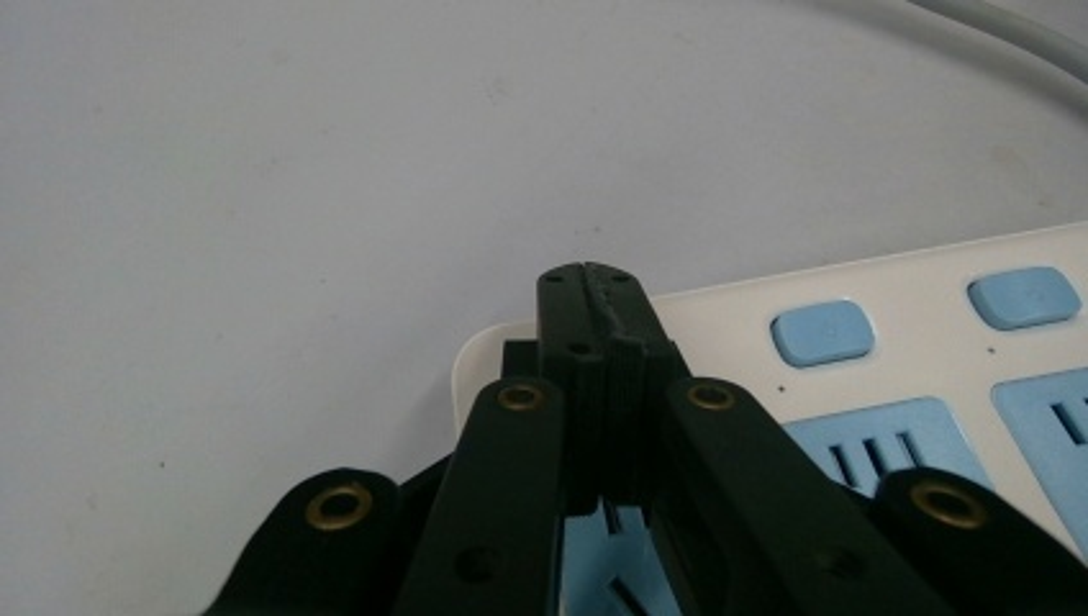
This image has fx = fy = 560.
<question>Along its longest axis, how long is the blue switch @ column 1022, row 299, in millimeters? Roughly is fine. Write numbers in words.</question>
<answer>twenty millimetres</answer>
